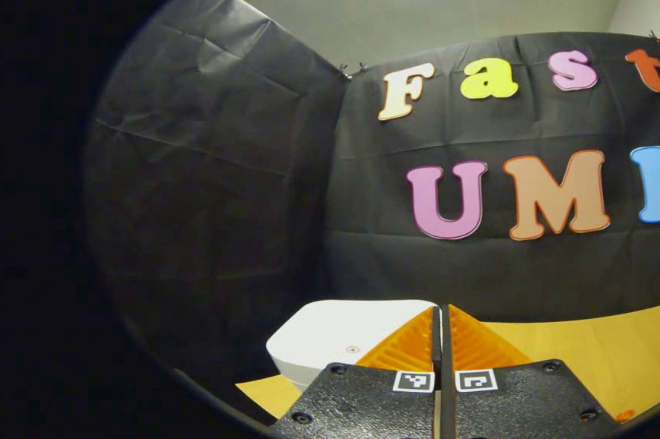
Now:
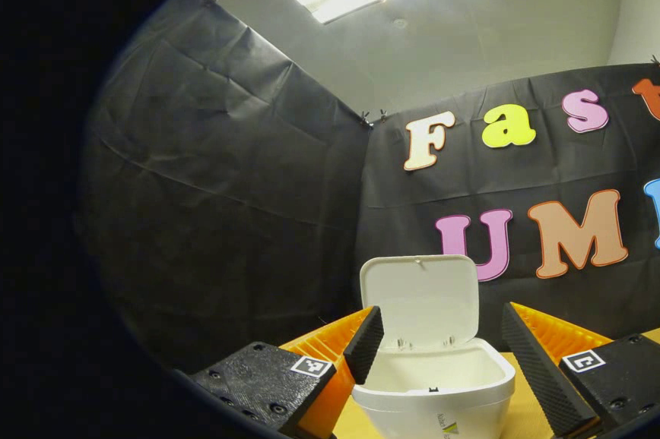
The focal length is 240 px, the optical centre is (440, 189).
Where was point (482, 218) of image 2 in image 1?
[455, 169]
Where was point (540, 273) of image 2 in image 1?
[514, 233]
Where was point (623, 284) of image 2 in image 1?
[603, 256]
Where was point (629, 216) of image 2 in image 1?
[613, 181]
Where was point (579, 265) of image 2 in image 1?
[557, 229]
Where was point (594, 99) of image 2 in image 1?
[584, 60]
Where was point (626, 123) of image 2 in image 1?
[616, 87]
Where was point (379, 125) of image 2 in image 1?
[357, 78]
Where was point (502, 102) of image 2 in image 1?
[485, 55]
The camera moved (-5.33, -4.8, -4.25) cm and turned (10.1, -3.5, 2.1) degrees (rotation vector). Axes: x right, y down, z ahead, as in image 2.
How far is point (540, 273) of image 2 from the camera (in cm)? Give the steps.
Same point in image 1: (514, 233)
Lens distortion: too large to triangulate
Depth by eye ~ 73.1 cm
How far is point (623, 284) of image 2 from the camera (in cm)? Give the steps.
Same point in image 1: (603, 256)
Lens distortion: too large to triangulate
Depth by eye ~ 58.3 cm
